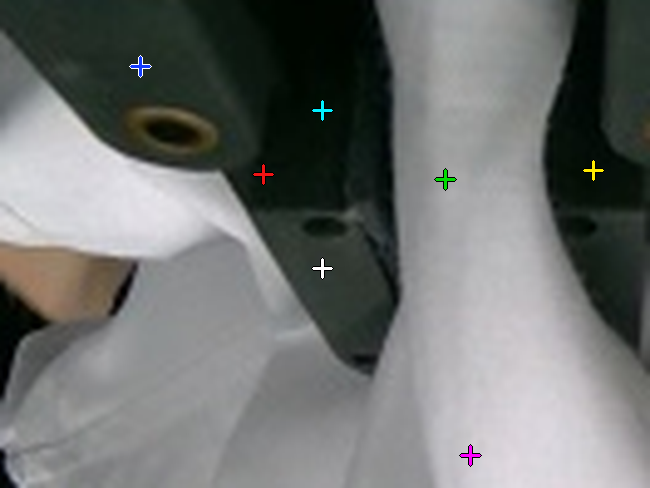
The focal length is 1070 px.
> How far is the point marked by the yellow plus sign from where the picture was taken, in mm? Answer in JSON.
{"result_mm": 81}
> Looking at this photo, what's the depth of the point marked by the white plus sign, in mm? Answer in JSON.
{"result_mm": 92}
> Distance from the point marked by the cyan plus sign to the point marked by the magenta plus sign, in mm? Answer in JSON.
{"result_mm": 29}
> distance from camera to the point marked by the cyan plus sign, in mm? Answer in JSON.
{"result_mm": 85}
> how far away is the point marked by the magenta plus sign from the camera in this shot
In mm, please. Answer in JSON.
{"result_mm": 85}
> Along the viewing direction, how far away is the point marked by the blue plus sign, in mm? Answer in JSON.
{"result_mm": 72}
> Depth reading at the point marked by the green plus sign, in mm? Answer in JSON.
{"result_mm": 82}
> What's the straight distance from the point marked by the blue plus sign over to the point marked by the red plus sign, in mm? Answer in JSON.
{"result_mm": 15}
